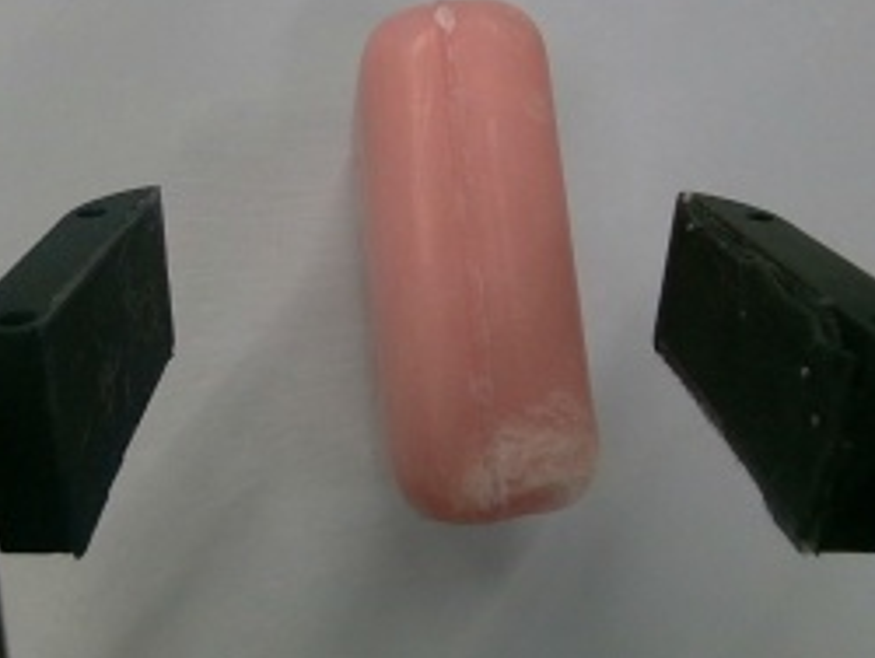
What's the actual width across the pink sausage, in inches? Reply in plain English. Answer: The estimated width of the pink sausage is 1.2 inches.
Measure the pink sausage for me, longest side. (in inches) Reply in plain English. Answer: The maximum extent of the pink sausage is roughly 3.1 inches.
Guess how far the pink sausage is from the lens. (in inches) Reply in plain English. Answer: The estimated depth of the pink sausage from the camera is 4.3 inches.
